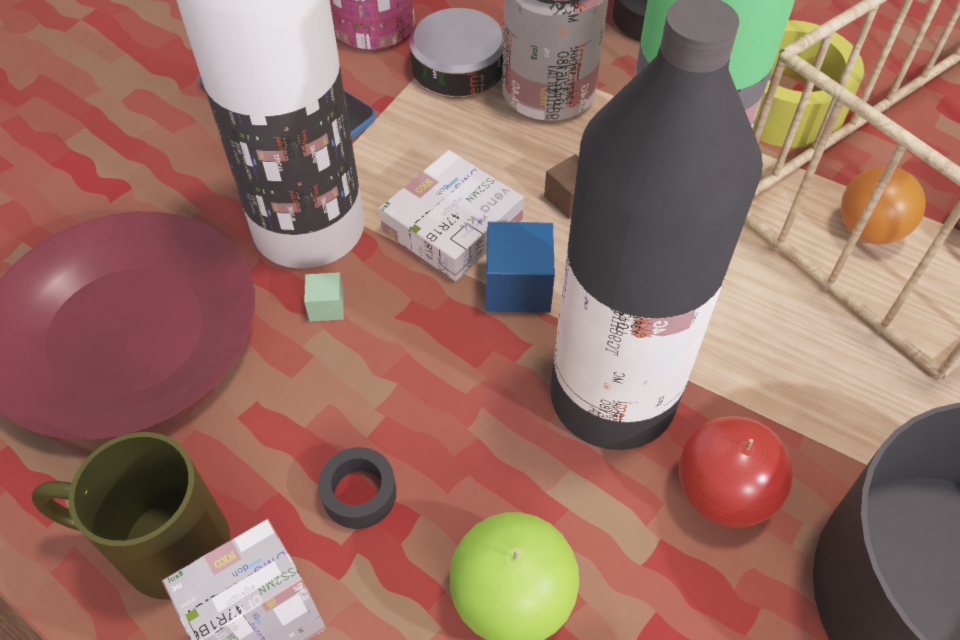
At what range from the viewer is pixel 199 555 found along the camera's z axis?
53.6cm

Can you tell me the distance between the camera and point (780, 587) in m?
0.563

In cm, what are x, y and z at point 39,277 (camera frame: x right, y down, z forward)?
(-32.4, -3.1, 67.9)

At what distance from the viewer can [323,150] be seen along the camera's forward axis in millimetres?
614

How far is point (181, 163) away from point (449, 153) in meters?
0.225

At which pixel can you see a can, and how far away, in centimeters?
(457,52), 78.7 centimeters

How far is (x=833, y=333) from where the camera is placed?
666 mm

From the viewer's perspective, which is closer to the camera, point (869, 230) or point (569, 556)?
point (569, 556)

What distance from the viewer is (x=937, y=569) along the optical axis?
1.850 feet

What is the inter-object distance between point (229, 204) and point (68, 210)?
0.418ft

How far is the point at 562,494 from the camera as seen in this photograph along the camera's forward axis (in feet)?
1.959

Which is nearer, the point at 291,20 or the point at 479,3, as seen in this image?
the point at 291,20

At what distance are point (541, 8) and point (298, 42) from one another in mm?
229

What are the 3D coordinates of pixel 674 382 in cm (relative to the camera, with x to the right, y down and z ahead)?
(11.7, 3.8, 55.6)

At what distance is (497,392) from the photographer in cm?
64.0

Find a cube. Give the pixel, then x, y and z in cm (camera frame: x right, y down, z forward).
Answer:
(324, 296), at (-11.1, -1.7, 65.6)

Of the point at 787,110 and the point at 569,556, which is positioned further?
the point at 787,110

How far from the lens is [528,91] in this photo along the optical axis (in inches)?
30.00

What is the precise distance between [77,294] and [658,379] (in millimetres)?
430
